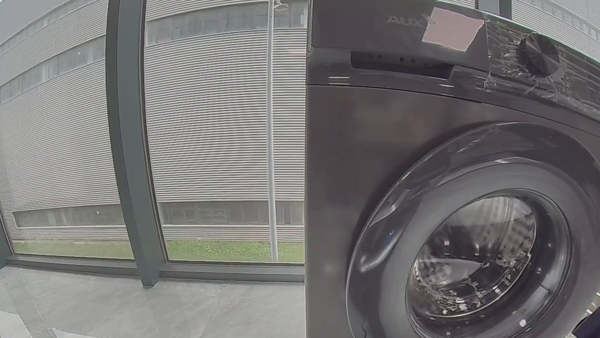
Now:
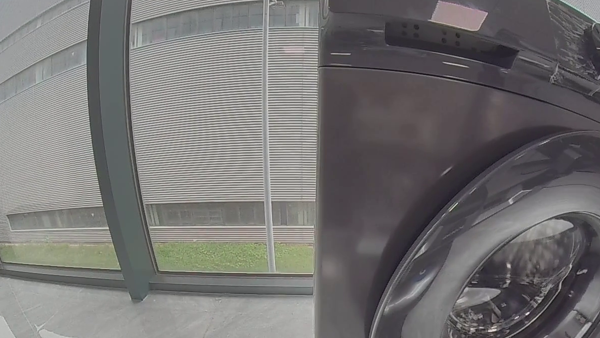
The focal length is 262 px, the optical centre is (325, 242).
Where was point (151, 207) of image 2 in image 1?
[158, 205]
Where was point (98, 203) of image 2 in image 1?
[107, 199]
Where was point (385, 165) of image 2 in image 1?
[355, 156]
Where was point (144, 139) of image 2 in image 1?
[154, 137]
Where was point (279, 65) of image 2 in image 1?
[283, 66]
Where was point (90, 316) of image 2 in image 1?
[103, 301]
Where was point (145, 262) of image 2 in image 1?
[157, 252]
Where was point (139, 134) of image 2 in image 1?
[151, 131]
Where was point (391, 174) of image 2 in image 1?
[359, 162]
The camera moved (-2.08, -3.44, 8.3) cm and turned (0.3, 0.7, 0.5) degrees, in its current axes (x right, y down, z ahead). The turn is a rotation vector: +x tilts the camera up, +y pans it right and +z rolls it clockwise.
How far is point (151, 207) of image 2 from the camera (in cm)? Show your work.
In image 1: (158, 205)
Lens distortion: too large to triangulate
Estimated depth ≈ 99.4 cm
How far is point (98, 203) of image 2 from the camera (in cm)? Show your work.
In image 1: (107, 199)
Lens distortion: too large to triangulate
Estimated depth ≈ 94.4 cm
